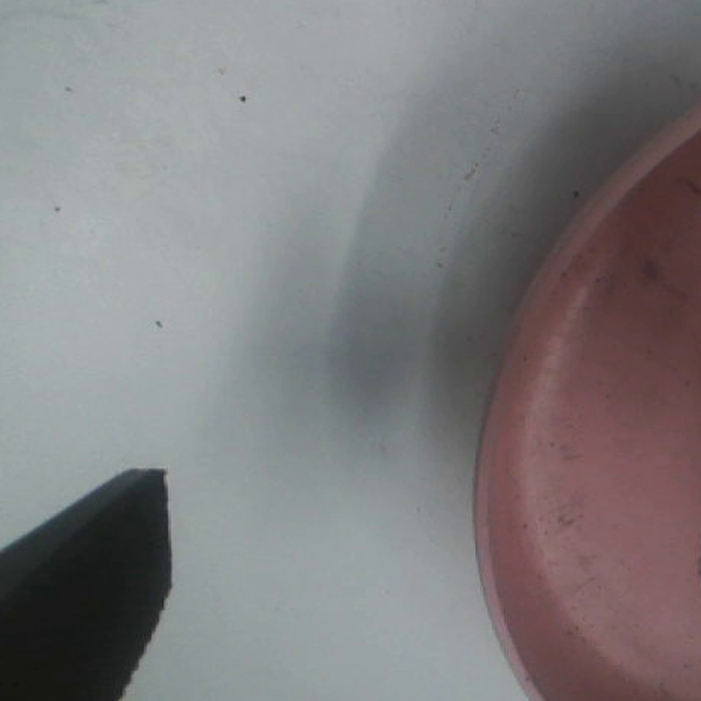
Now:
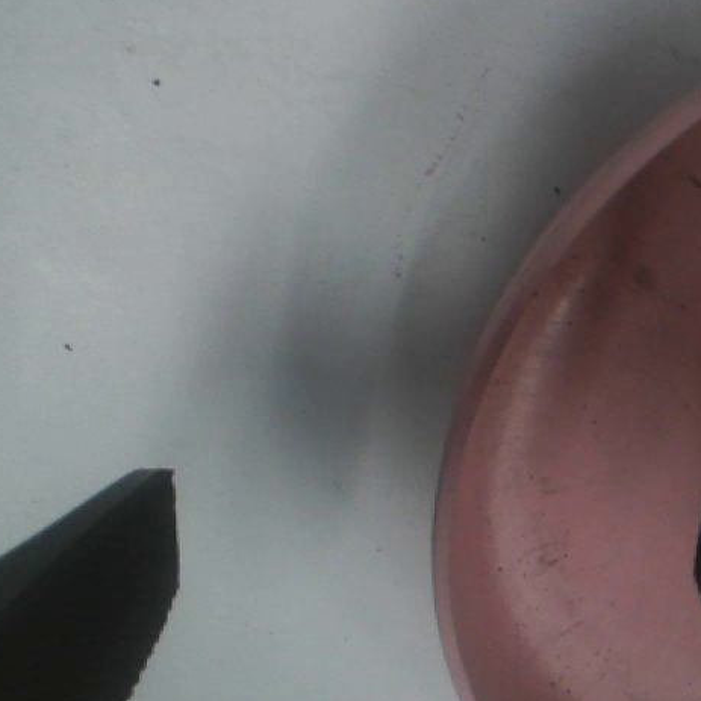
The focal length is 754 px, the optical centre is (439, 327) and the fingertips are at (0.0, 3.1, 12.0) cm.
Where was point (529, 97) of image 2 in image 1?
[554, 114]
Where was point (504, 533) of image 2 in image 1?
[529, 494]
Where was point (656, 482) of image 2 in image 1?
[660, 451]
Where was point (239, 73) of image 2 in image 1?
[311, 92]
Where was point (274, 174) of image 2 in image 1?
[337, 178]
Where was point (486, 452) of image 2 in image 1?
[515, 422]
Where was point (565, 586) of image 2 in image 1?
[581, 544]
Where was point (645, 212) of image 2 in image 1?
[651, 214]
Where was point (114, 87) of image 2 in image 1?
[206, 101]
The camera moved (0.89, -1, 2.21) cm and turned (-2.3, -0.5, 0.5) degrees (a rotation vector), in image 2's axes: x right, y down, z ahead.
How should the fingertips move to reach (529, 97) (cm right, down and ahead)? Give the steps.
Match in image 1: (554, 114)
Lens distortion: small
With the camera's turn undone = (554, 114) rotated by (2.3, 0.5, -0.5) degrees = (560, 80)
Parallax in x = 560 − 529 = 31 px
Pixels from centre = 560 − 439 = 121 px
Depth = (focal length × move right − pixels from centre × move ahead) / parallax = (754 × 0.89 − 121 × 2.21) / 31 = (671.06 − 267.41) / 31 = 403.65 / 31 = 13.0 cm
Right of the camera = (x − centre x) × depth / focal length = (529 − 439) × 13.0 / 754 = 1.6 cm
Down from the camera = (y − centre y) × depth / focal length = (97 − 327) × 13.0 / 754 = -4.0 cm
Offset = (right, down, depth) − fingertips = (1.6, -4.0, 13.0) − (0.0, 3.1, 12.0) = (1.6, -7.1, 1.0) cm
Between the fingers? no
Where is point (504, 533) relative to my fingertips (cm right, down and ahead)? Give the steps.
Match in image 1: (529, 494)
Lens distortion: small
With the camera's turn undone = (529, 494) rotated by (2.3, 0.5, -0.5) degrees = (536, 462)
Parallax in y = 462 − 533 = -71 px
Pixels from centre = 462 − 327 = 135 px
Depth = (focal length × move down − pixels from centre × move ahead) / parallax = (754 × (-1) − 135 × 2.21) / (-71) = (-754 − 298.35) / (-71) = -1052.35 / (-71) = 14.8 cm
Right of the camera = (x − centre x) × depth / focal length = (504 − 439) × 14.8 / 754 = 1.3 cm
Down from the camera = (y − centre y) × depth / focal length = (533 − 327) × 14.8 / 754 = 4.0 cm
Offset = (right, down, depth) − fingertips = (1.3, 4.0, 14.8) − (0.0, 3.1, 12.0) = (1.3, 0.9, 2.8) cm
Between the fingers? no
